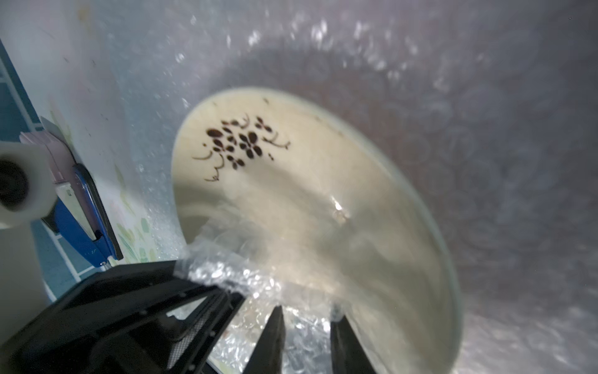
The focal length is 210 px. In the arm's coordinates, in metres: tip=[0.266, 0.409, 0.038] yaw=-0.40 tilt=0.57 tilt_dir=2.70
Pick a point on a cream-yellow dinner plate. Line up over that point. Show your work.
Cream-yellow dinner plate: pixel (268, 160)
Where the gripper would land: (322, 276)
Offset right in the picture ≈ -0.026 m
Offset up in the picture ≈ 0.057 m
Picture right, in the arm's axes = (cos(yaw), sin(yaw)) = (cos(-0.40), sin(-0.40)) = (0.921, -0.389)
Picture up, in the arm's axes = (-sin(yaw), cos(yaw)) = (0.389, 0.921)
Move = offset right × picture right + offset up × picture up = -0.026 × (0.921, -0.389) + 0.057 × (0.389, 0.921) = (-0.002, 0.063) m
Target = tip + move = (0.266, 0.409) + (-0.002, 0.063) = (0.264, 0.472) m
Length of the move = √((-0.002)² + 0.063²) = 0.063 m
Lined up before the move (within 0.02 m)? 0.063 ≥ 0.02, so no
